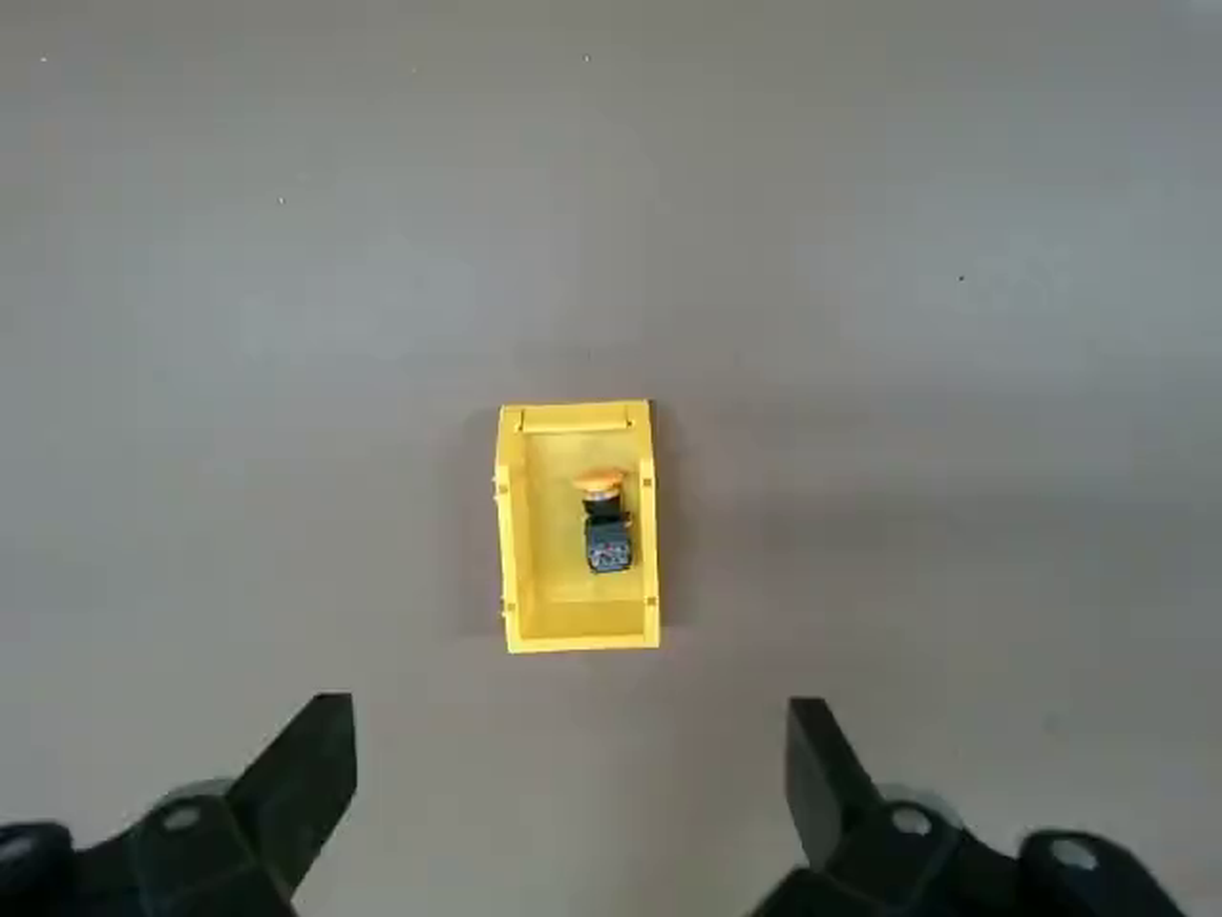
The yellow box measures 112 mm across.
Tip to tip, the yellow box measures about 183 mm.
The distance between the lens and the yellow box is 610 mm.
